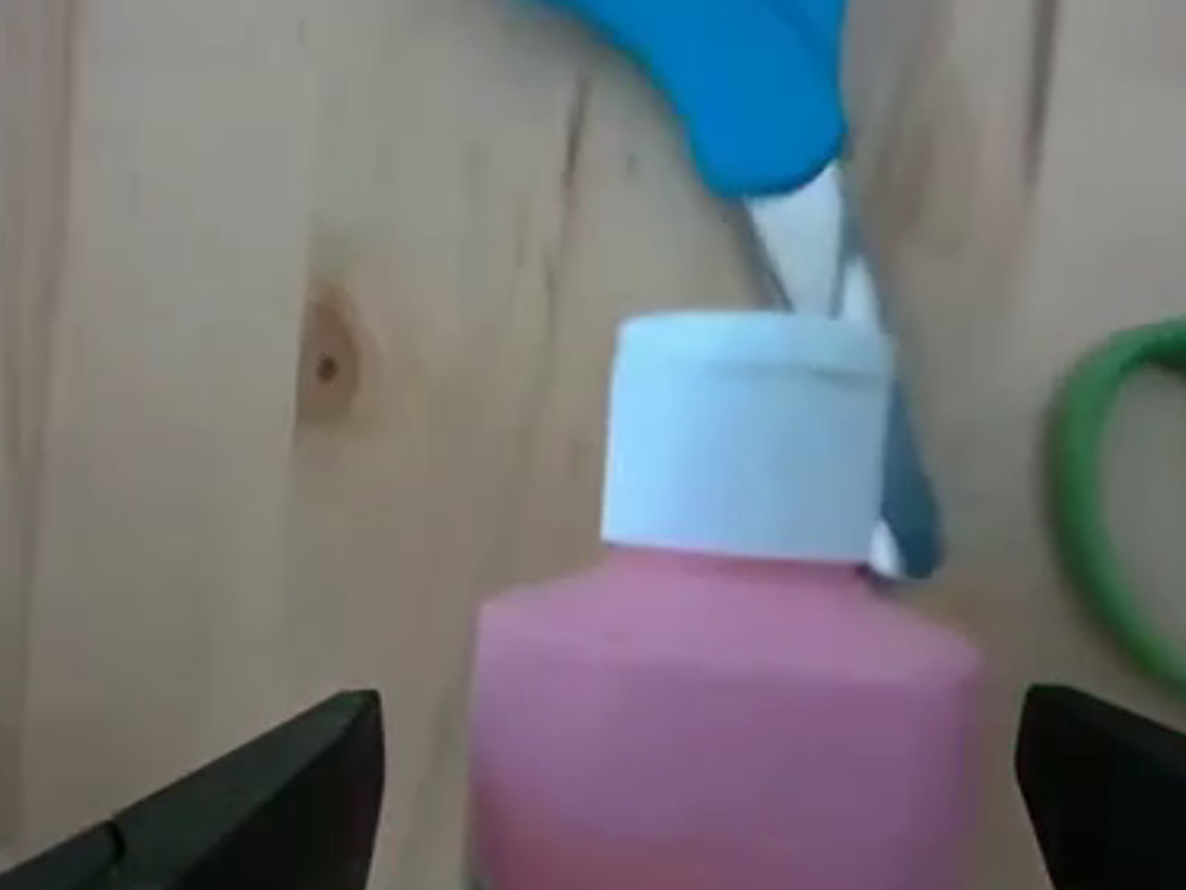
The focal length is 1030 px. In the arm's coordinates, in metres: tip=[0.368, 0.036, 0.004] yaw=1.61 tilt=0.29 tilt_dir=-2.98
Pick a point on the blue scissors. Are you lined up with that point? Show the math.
Blue scissors: pixel (732, 30)
Going straight down, the gripper lands at: (705, 729)
Gap right in the picture ≈ 0.003 m
Gap up in the picture ≈ 0.077 m
Picture right, in the arm's axes = (cos(yaw), sin(yaw)) = (cos(1.61), sin(1.61)) = (-0.039, 0.999)
Picture up, in the arm's axes = (-sin(yaw), cos(yaw)) = (-0.999, -0.039)
Move = gap right · picture right + gap up · picture up = 0.003 · (-0.039, 0.999) + 0.077 · (-0.999, -0.039) = (-0.077, 0.000) m
Goal = tip + move = (0.368, 0.036) + (-0.077, 0.000) = (0.291, 0.036) m
Distance to move = √((-0.077)² + 0.000²) = 0.077 m
Lined up (within 0.02 m)? 0.077 ≥ 0.02, so no
